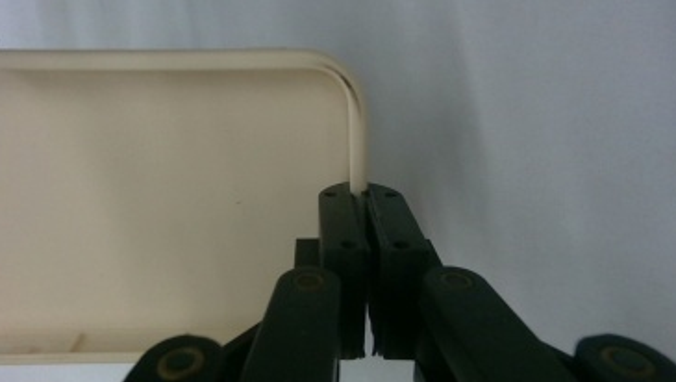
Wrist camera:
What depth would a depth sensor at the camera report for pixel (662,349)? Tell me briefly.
The depth is 12.1 cm.
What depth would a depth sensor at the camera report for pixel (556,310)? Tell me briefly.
The depth is 13.2 cm.
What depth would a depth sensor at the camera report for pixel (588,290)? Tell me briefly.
The depth is 12.8 cm.
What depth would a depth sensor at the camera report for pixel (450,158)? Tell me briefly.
The depth is 14.2 cm.
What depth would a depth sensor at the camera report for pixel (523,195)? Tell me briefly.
The depth is 13.3 cm.
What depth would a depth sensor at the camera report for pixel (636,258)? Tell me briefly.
The depth is 12.2 cm.
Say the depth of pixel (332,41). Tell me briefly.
Close to 15.7 cm.
